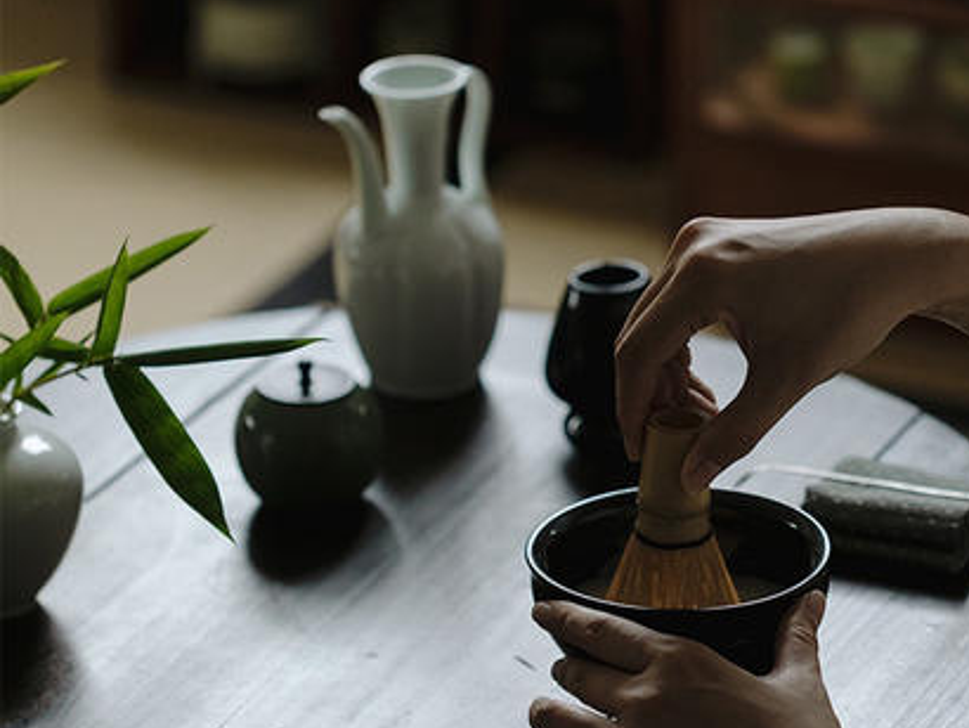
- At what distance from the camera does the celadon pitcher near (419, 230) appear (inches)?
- Depth: 70.0 inches.
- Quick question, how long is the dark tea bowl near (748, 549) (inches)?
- 5.2 inches, roughly.
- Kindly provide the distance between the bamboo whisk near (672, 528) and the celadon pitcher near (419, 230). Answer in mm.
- They're about 417 millimeters apart.
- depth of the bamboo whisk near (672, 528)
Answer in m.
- The camera is 1.407 meters from the bamboo whisk near (672, 528).
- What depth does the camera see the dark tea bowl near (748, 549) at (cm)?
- 147.9 centimeters.
